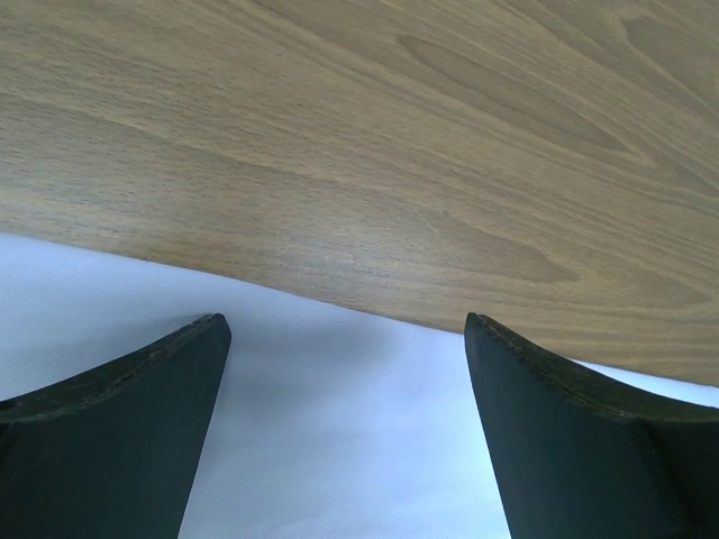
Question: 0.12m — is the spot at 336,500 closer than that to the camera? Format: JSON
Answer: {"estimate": false}

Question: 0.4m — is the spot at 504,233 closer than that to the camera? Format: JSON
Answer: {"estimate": true}

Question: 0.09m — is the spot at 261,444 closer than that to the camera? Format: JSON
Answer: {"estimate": false}

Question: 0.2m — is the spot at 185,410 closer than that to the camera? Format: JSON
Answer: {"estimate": true}

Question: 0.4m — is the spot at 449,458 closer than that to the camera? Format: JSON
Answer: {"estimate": true}

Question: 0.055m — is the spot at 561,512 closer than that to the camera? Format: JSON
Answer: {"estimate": false}

